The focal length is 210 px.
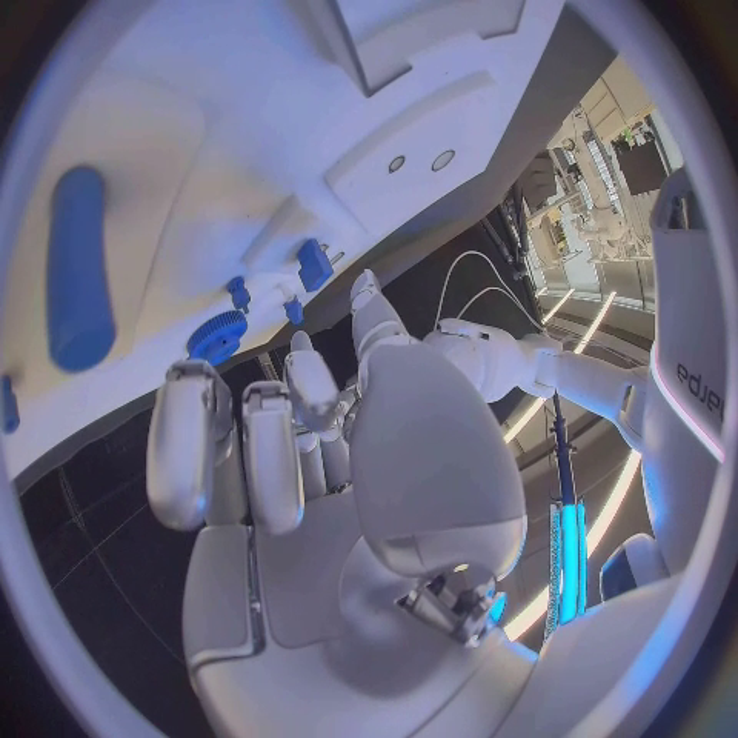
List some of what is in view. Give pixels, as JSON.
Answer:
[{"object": "blue cylinder", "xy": [77, 269]}]

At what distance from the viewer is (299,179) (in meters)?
0.087

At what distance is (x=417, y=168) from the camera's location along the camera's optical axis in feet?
0.399

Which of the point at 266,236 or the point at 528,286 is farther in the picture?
the point at 528,286

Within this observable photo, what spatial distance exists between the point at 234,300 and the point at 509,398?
158.3 cm

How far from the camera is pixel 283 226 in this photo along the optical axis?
0.358ft

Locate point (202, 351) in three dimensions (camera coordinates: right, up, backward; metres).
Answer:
(-0.139, 0.012, -0.149)

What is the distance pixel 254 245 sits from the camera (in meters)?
0.109

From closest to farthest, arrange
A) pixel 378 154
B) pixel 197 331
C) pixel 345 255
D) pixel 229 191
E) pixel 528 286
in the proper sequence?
pixel 229 191
pixel 378 154
pixel 197 331
pixel 345 255
pixel 528 286

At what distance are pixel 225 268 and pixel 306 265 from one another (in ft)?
0.186

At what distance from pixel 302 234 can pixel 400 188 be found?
84 millimetres

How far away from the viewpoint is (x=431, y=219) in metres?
0.268

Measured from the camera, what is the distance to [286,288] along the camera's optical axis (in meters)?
0.199

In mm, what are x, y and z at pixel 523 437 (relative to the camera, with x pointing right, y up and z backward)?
(2413, -821, -2484)

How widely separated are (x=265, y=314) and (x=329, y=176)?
16.9 centimetres

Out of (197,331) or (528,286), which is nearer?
(197,331)

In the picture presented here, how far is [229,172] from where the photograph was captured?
5.8 centimetres

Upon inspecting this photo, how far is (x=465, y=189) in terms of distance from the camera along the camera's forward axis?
0.221 meters
